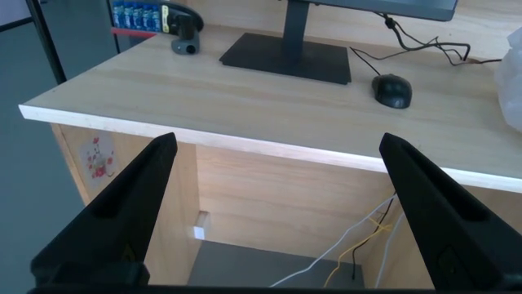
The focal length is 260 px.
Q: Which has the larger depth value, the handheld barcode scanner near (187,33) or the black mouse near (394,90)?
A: the handheld barcode scanner
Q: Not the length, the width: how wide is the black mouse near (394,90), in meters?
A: 0.056 m
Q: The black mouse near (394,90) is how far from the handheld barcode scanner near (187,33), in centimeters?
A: 35.6 cm
